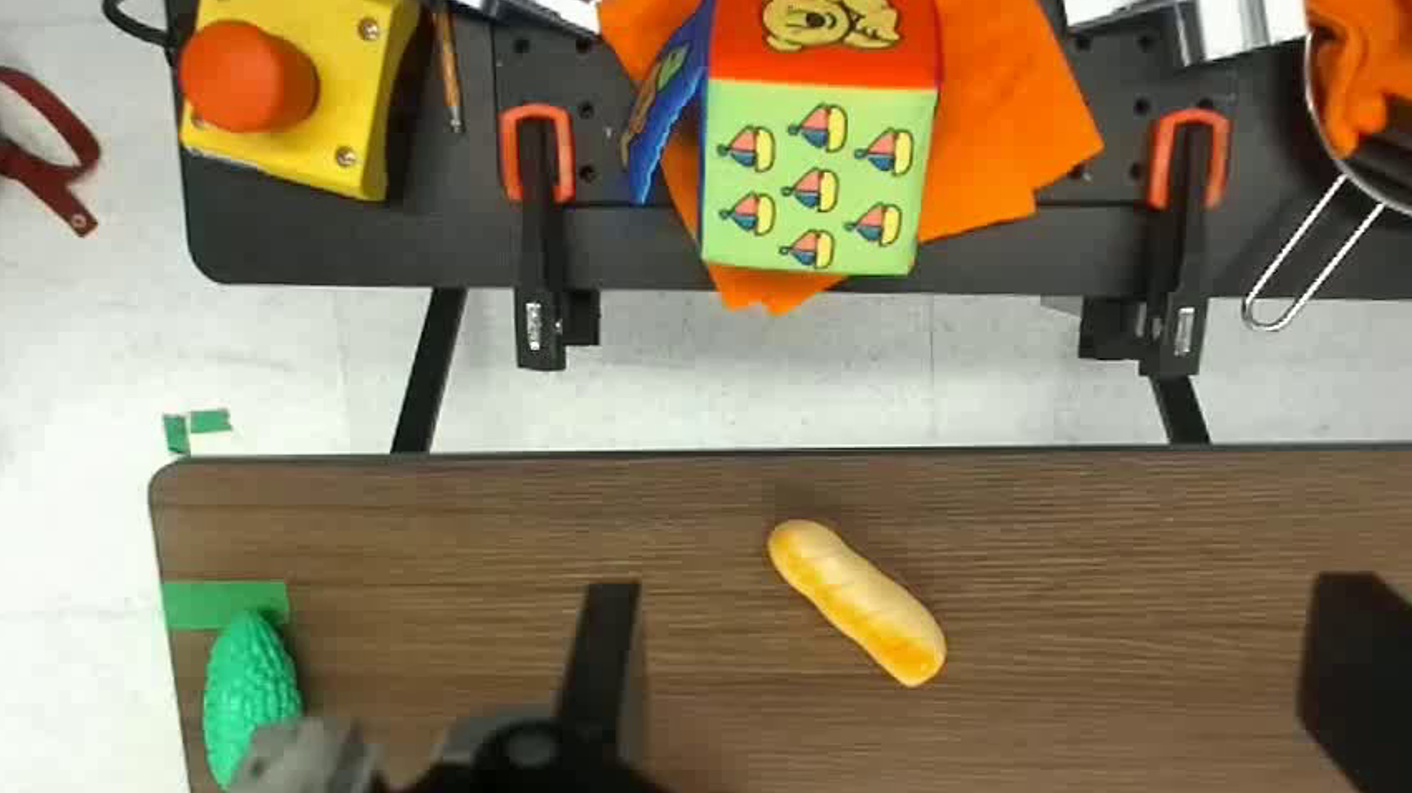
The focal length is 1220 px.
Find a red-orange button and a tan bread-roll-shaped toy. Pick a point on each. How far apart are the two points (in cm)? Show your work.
Red-orange button: pixel (249, 77), depth ~ 44.1 cm
Tan bread-roll-shaped toy: pixel (855, 603), depth ~ 53.9 cm
Gap across the image ~ 30.2 cm
Depth gap = 53.9 - 44.1 = 9.8 cm
Total distance = sqrt(gap across the image**2 + depth gap**2) = sqrt(30.2**2 + 9.8**2) = 31.8 cm
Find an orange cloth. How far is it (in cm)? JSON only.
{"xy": [1011, 160], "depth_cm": 49.9}
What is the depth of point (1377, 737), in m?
0.145
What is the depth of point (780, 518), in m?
0.560
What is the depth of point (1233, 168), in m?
0.512
